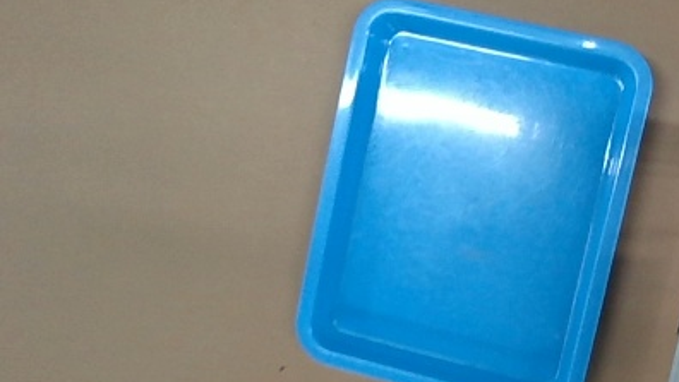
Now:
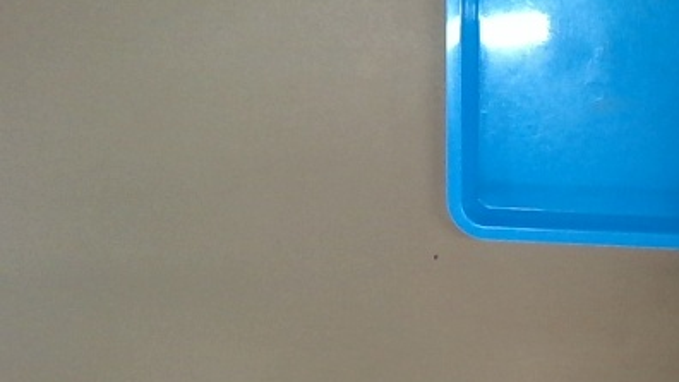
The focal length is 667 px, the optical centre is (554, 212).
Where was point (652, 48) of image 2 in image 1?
[528, 209]
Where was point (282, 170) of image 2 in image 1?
[146, 251]
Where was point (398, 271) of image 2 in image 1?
[239, 376]
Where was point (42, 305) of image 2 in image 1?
out of view
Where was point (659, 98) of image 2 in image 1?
[526, 258]
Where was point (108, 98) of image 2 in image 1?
out of view
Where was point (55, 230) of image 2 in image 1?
out of view
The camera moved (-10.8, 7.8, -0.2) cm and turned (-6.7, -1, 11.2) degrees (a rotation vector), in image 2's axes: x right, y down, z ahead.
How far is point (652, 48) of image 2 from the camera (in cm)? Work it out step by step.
In image 1: (528, 209)
Lens distortion: small
Without the rotation = (528, 209) rotated by (6.7, 1, -11.2) degrees = (532, 135)
Parallax in x = 532 - 652 = -120 px
Pixels from centre = 532 - 554 = -22 px
Depth = (focal length * move right - pixels from centre * move ahead) / parallax = (667 * (-10.8) - (-22) * (-0.2)) / (-120) = (-7203.6 - 4.4) / (-120) = -7208 / (-120) = 60.1 cm
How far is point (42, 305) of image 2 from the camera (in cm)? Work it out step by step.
In image 1: out of view, so can't triangulate
Depth by eye: about 69.7 cm
